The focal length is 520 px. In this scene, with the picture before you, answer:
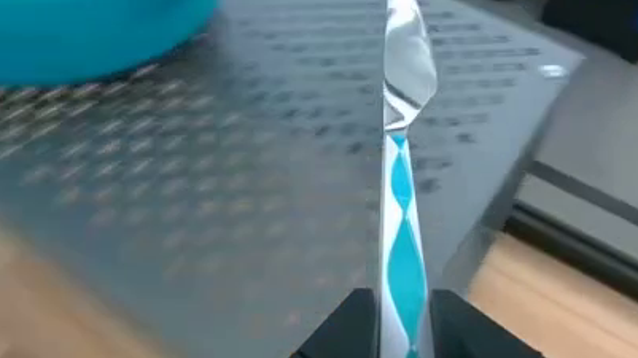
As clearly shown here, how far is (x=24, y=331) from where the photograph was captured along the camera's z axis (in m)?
0.308

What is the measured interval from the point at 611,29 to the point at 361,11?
88.94 inches

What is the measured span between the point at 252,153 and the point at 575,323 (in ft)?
0.836

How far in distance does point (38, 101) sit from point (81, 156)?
37 millimetres

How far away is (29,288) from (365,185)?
247mm

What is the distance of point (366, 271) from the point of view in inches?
6.44

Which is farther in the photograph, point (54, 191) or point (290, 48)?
point (290, 48)

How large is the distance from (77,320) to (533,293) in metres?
0.292

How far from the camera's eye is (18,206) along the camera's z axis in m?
0.177

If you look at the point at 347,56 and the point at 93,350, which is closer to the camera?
the point at 347,56

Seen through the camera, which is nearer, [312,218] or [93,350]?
[312,218]

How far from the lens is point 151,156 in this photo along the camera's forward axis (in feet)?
0.639

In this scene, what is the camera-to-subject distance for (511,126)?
0.214 m

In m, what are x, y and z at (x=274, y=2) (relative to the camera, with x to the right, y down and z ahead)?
(-0.021, -0.087, 0.266)

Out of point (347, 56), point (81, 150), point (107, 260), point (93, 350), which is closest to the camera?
point (107, 260)

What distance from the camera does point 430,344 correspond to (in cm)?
9.5

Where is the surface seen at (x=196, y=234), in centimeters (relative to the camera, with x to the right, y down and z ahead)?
(-4.0, 1.8, 17.2)

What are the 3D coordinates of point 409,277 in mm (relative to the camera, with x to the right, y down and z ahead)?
(19, 20, 105)

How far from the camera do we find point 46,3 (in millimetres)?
171

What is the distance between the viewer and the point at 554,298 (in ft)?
1.097

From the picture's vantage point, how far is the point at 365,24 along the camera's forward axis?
258 mm

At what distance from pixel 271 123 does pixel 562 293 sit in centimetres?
24.8

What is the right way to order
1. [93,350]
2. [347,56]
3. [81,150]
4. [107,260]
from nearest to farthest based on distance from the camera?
[107,260]
[81,150]
[347,56]
[93,350]
